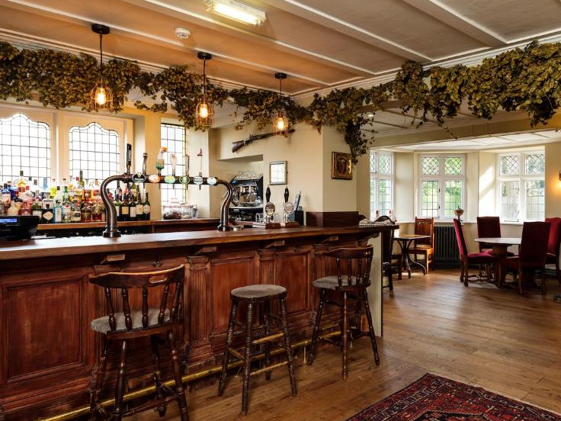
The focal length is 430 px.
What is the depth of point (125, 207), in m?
5.668
